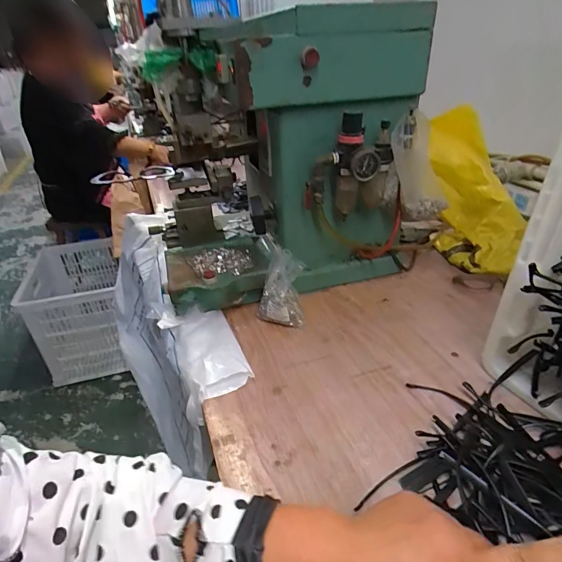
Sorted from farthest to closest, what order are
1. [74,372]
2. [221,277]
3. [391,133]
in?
[74,372] > [221,277] > [391,133]

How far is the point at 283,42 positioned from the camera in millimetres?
494

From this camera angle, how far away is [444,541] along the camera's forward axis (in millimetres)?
252

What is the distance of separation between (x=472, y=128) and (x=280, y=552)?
27.68 inches

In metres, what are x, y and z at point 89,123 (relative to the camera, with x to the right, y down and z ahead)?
(-0.636, -0.523, 1.288)

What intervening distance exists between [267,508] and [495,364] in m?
0.35

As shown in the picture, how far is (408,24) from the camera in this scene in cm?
69.3

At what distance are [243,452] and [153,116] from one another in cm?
163.6

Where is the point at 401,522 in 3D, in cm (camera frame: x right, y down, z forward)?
(8.4, 16.9, 27.0)

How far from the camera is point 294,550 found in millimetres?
259

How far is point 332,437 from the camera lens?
0.44 meters

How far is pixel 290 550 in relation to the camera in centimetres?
25.9

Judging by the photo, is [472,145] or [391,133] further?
[472,145]

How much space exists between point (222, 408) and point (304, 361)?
132 millimetres

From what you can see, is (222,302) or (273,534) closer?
(273,534)

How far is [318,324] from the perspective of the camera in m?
0.61

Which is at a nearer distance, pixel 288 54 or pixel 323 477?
pixel 323 477

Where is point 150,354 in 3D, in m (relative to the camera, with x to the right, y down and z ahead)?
(-0.343, 0.193, 1.016)

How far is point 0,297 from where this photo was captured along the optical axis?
6.868 ft

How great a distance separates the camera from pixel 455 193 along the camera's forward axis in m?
0.74

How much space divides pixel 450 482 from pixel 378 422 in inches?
3.68

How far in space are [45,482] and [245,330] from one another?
0.38 m

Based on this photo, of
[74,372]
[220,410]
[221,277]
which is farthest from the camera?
[74,372]
